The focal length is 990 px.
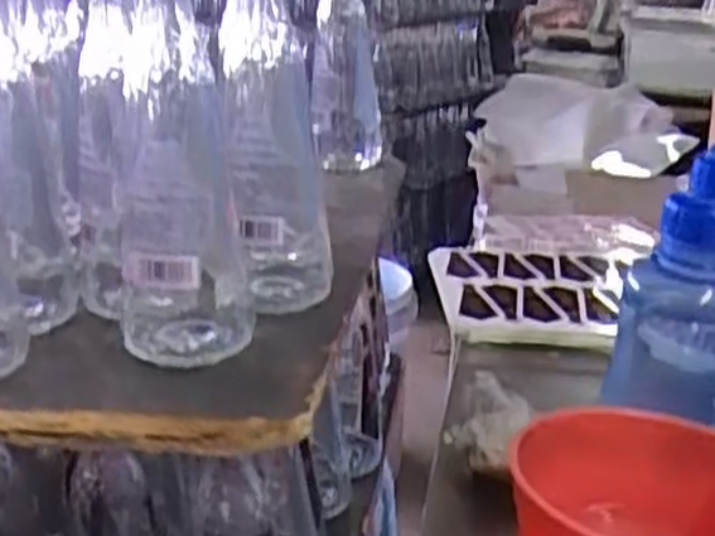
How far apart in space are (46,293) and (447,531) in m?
0.353

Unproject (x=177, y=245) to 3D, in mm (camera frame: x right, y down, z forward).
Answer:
(-84, -11, 457)

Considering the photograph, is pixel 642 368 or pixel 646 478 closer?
pixel 646 478

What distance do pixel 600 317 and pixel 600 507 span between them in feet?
1.243

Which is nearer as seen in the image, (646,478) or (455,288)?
(646,478)

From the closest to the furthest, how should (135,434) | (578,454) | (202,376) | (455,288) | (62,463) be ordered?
(135,434) < (202,376) < (62,463) < (578,454) < (455,288)

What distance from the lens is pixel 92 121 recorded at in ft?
1.739

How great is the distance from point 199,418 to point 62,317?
150 millimetres

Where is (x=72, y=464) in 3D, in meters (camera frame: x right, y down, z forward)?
(-0.159, 0.110, 0.538)

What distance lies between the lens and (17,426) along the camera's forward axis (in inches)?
17.05

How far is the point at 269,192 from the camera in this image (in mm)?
527

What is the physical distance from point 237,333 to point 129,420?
89 mm

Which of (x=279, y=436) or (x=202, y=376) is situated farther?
(x=202, y=376)

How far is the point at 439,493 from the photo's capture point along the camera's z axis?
737 mm

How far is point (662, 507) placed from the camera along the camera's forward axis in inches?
26.92

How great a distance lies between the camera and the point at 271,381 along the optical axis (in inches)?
18.32

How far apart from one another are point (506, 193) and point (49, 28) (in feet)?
3.610

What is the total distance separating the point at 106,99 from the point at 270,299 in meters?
0.143

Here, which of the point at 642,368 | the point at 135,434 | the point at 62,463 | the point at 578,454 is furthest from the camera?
the point at 642,368

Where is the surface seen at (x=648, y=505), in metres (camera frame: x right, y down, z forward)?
(0.198, 0.162, 0.686)

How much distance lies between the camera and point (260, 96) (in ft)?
1.713

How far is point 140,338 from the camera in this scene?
1.637 ft

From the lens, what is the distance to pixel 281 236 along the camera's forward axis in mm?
538
